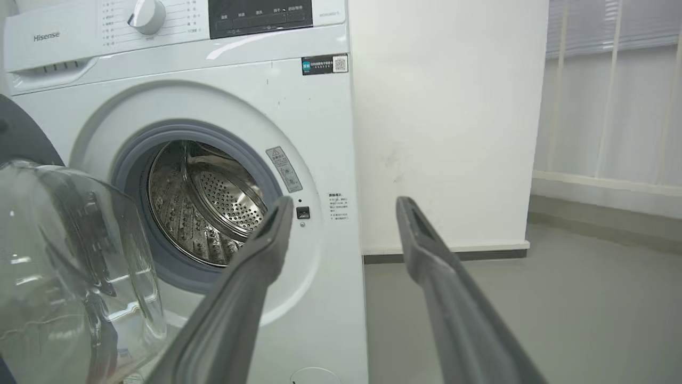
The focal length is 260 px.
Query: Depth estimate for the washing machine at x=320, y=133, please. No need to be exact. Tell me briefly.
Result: Relative to the camera, the washing machine at x=320, y=133 sits at a depth of 40 cm.
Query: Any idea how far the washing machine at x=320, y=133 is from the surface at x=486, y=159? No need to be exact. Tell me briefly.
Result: The distance separating the washing machine at x=320, y=133 and the surface at x=486, y=159 is roughly 81 cm.
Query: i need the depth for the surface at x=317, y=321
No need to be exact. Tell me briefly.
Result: The depth of the surface at x=317, y=321 is 51 cm.
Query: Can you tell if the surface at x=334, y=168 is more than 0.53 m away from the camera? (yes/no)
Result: no
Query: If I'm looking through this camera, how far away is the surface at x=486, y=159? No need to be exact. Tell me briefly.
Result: The surface at x=486, y=159 is at a depth of 97 cm.
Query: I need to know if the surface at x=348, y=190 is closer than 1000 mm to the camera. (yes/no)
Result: yes
